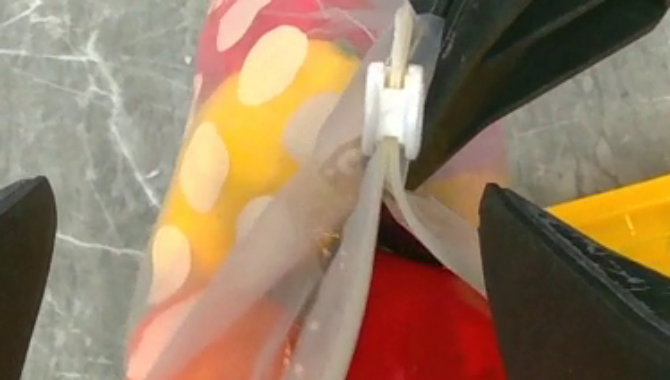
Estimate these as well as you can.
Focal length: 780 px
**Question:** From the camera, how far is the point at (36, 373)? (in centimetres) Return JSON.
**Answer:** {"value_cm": 45.4}

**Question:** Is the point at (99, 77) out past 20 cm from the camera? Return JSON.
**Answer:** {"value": true}

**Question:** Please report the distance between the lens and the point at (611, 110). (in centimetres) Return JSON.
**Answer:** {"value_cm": 41.0}

